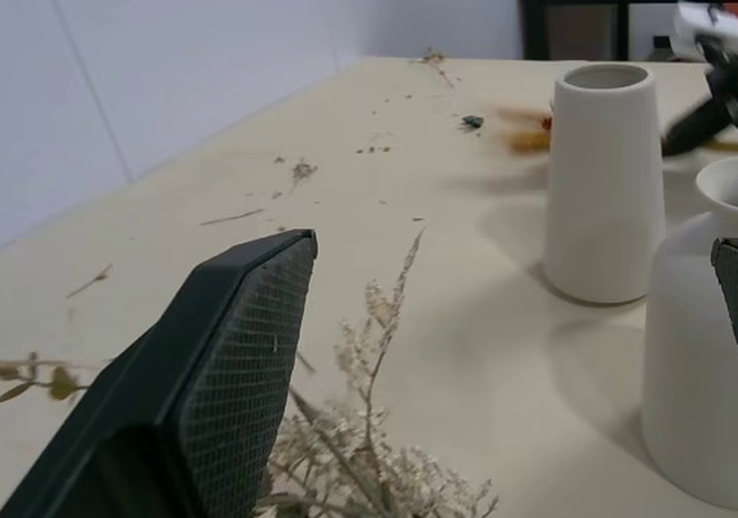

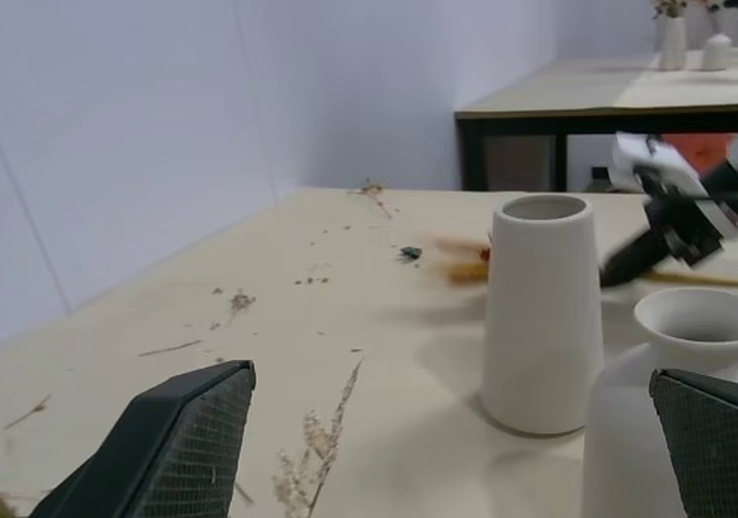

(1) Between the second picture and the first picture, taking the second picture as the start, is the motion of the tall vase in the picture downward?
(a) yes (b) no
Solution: b
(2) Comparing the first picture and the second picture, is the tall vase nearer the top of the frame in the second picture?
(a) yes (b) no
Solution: b
